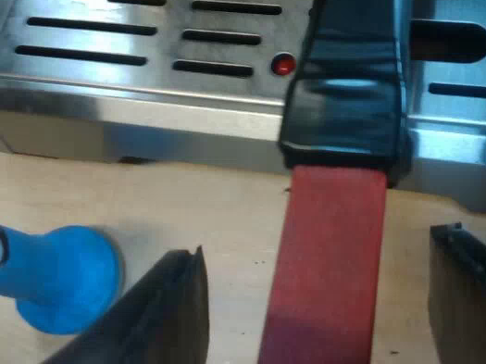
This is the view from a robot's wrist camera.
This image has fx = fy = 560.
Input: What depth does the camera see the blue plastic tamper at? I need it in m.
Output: 0.244 m
